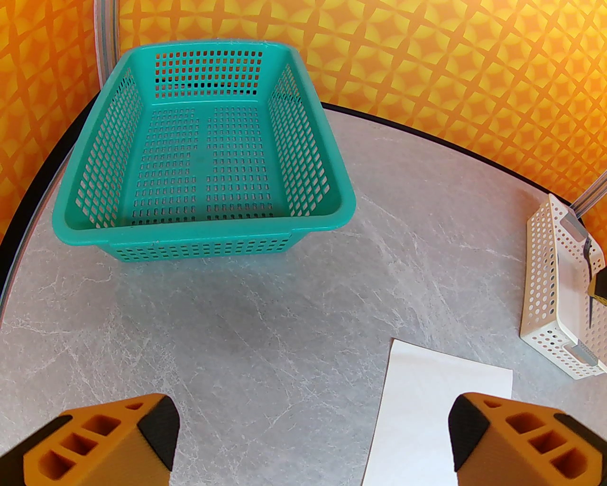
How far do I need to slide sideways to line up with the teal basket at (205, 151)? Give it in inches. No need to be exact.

The TCP must translate sideways to align with the teal basket, by 4 in to the left.

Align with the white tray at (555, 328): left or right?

The white tray is positioned to the gripper's right.

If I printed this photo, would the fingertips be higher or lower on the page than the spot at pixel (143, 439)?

In the photo, the fingertips appear higher than the spot at pixel (143, 439).

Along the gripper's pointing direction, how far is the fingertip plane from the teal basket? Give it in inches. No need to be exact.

Depth-wise, along the approach, the teal basket lies in front of the fingers by 14 in.

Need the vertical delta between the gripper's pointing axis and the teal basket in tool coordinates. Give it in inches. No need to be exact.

Aligning the fingers with the teal basket, as seen in the wrist camera, takes a vertical move of 1 in up.

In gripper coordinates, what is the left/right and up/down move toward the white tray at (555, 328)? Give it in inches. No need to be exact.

Aligning the claw with the white tray at (555, 328) in the end effector's frame takes 13 in to the right and 6 in down.

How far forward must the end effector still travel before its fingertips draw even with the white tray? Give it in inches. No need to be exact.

The axial distance from the jaws to the white tray is 6 in.

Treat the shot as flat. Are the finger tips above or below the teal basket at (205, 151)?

The finger tips appear below the teal basket at (205, 151) in the shot.

